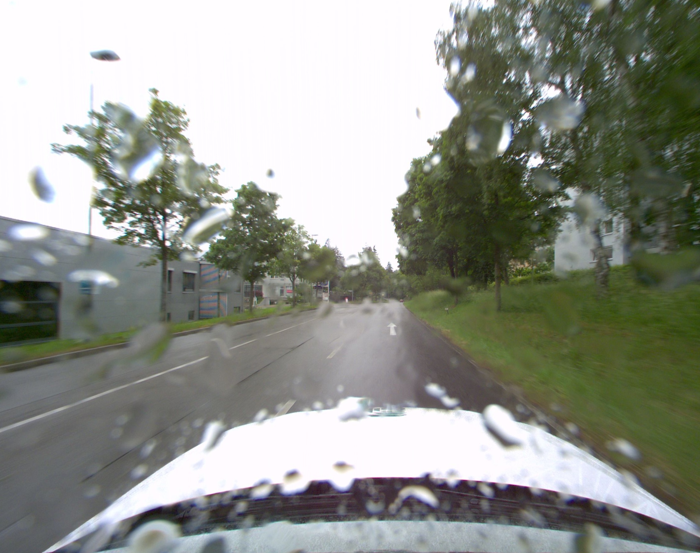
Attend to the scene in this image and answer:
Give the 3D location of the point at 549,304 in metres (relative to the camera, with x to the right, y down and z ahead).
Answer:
(6.95, 0.95, 9.99)

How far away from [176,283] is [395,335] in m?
24.7

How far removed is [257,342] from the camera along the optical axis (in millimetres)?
9773

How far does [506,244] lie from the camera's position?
1405 cm

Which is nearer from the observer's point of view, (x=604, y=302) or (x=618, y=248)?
(x=604, y=302)

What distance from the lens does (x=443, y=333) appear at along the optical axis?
11348 millimetres

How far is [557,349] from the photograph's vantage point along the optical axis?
23.5ft

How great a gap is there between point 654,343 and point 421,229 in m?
19.2

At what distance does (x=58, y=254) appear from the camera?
1706cm

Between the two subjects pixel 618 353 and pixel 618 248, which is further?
pixel 618 248

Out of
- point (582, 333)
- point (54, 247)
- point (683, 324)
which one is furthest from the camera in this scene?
point (54, 247)

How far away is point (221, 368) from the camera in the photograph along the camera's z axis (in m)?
6.41

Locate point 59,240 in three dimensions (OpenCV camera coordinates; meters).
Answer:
(-14.71, -1.78, 17.11)

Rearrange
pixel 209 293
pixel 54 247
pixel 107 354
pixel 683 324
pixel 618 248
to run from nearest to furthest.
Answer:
pixel 683 324 < pixel 107 354 < pixel 618 248 < pixel 54 247 < pixel 209 293

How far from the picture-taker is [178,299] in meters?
29.1

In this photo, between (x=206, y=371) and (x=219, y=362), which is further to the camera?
(x=219, y=362)

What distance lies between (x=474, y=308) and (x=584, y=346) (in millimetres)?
11267

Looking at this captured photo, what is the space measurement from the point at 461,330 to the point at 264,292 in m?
62.8

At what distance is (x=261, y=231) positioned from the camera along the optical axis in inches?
789

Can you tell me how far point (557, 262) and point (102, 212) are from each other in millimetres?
43513

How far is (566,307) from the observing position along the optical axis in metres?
8.38

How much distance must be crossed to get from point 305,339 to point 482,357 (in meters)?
5.74

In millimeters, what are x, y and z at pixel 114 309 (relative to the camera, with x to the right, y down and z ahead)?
(-14512, 2099, 20310)
